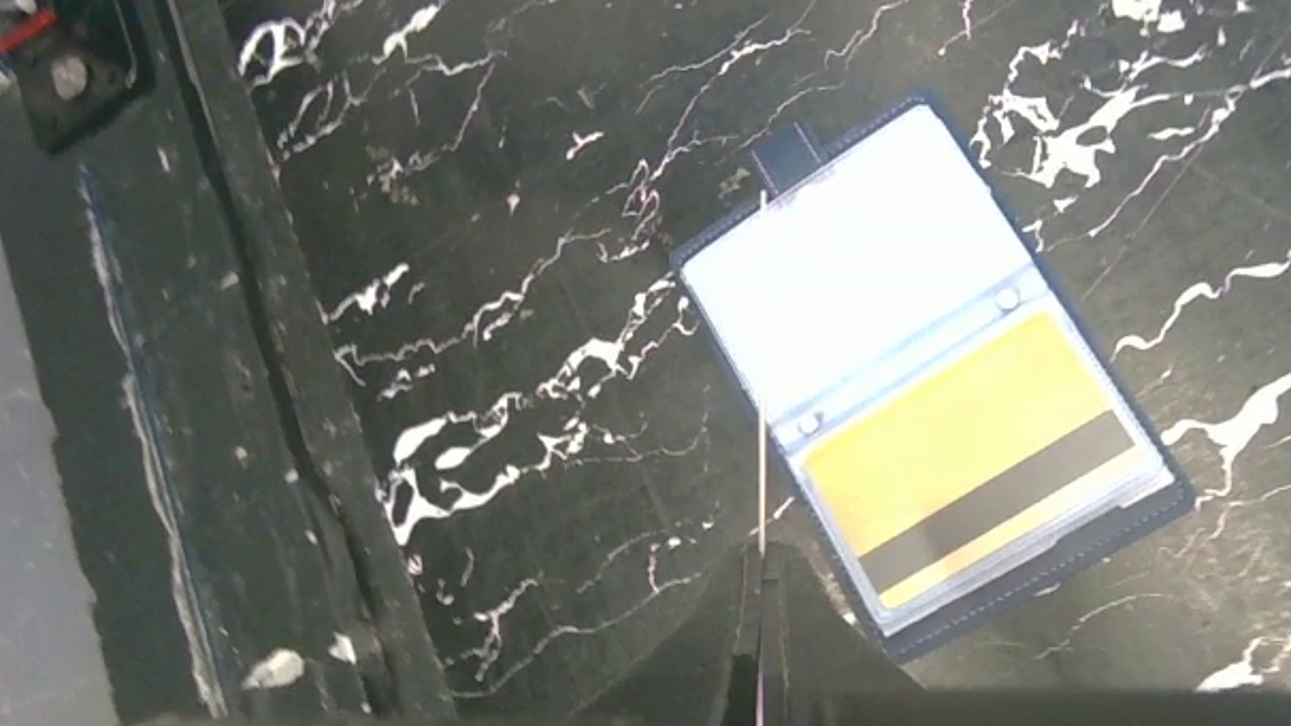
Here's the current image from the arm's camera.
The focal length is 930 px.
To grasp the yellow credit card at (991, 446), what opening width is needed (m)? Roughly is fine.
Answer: 0.05 m
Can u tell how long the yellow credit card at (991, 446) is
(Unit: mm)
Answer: 89 mm
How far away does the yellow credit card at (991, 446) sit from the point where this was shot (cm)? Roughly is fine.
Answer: 27 cm
